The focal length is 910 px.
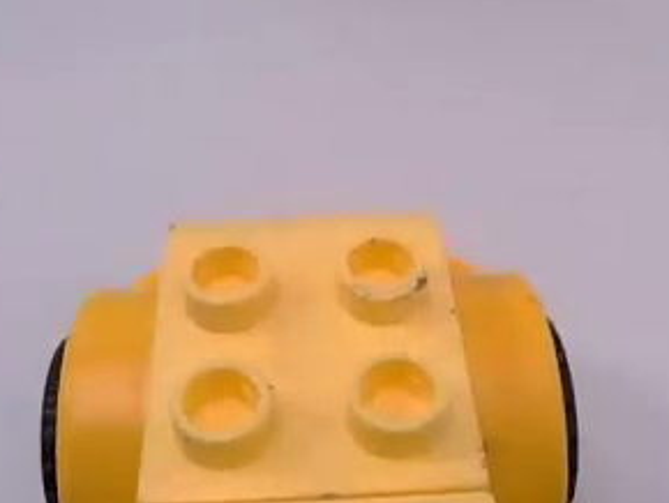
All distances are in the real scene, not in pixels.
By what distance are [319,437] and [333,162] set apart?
9.5cm

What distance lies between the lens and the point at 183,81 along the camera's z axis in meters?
0.19

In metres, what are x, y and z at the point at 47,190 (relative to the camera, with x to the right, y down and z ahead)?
(-0.053, -0.011, 0.168)

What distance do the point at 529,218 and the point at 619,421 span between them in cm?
4.4

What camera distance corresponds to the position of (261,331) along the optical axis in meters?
0.09

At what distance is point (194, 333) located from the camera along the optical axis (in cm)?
9.2

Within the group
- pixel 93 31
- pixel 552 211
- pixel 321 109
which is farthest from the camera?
pixel 93 31

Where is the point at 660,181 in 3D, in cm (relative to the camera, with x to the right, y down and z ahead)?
(6.1, -1.3, 16.8)

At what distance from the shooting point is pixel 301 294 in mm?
96

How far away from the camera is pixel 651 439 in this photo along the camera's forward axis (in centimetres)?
12.9

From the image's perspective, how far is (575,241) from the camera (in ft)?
0.52

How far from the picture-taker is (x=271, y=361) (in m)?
0.09

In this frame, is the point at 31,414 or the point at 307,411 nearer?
the point at 307,411

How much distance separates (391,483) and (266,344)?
0.02 metres

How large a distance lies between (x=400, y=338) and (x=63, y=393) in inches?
1.45

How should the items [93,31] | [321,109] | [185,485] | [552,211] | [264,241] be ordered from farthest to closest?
1. [93,31]
2. [321,109]
3. [552,211]
4. [264,241]
5. [185,485]

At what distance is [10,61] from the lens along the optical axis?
198 mm

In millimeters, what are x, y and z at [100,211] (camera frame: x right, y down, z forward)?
(-42, -7, 164)

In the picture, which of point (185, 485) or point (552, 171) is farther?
point (552, 171)

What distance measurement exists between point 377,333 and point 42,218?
0.300 feet

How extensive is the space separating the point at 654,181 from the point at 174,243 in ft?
0.34

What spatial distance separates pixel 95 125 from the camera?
0.18 metres

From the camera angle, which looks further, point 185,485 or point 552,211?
point 552,211
